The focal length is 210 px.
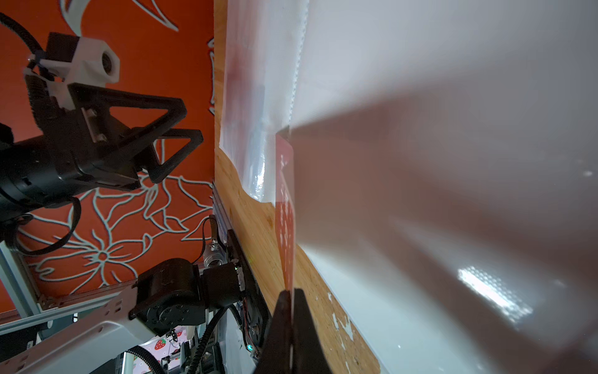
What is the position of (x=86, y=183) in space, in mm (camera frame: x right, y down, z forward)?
(-189, 0, 192)

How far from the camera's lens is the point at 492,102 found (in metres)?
0.06

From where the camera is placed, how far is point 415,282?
0.323ft

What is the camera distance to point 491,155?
67 mm

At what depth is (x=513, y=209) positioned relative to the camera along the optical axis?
6.6 centimetres

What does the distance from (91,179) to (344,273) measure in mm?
231

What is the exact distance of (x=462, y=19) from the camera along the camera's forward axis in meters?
0.07

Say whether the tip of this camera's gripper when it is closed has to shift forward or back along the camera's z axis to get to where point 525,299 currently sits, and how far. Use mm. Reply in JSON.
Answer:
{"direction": "back", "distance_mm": 28}

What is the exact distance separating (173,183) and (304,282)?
1.654 ft

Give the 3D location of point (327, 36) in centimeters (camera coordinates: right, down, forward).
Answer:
(1.9, -7.3, 11.2)

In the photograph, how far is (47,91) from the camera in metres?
0.19

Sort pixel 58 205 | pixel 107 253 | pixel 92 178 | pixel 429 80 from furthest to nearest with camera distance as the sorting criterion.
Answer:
1. pixel 107 253
2. pixel 58 205
3. pixel 92 178
4. pixel 429 80

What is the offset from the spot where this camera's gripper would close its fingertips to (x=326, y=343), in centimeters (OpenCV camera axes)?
(2.7, 7.1, 7.5)

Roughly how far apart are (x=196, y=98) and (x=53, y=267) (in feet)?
1.69

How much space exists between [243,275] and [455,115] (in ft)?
1.15

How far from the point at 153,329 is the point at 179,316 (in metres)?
0.03

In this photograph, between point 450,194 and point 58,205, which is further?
point 58,205

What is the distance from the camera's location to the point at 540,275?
0.06m

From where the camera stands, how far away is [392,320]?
0.11m

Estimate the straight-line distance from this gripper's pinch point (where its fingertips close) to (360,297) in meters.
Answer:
0.06

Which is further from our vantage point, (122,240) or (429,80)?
(122,240)

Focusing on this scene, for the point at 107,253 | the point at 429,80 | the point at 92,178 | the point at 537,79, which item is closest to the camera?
the point at 537,79

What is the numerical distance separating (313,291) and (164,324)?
23.4 centimetres

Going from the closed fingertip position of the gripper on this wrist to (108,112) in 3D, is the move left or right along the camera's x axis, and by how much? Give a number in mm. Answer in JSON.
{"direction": "left", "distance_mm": 168}

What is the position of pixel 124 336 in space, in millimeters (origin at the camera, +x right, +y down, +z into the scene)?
(-215, 183, 267)

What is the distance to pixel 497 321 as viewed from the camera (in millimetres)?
74

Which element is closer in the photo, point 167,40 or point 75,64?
point 75,64
